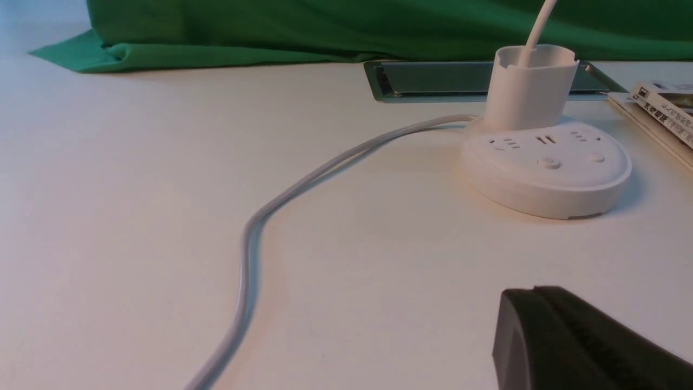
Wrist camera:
Query: Between the point at (251,365) and the point at (592,106), which is further from where the shot was taken?
Result: The point at (592,106)
Query: Not the pixel distance, the real one: how far is the point at (494,166) from the point at (286,71)?
Result: 303 mm
Query: Okay, the point at (19,59) versus the point at (250,185): which one's closer to the camera?
Result: The point at (250,185)
Query: The point at (515,216) closer than the point at (286,71)?
Result: Yes
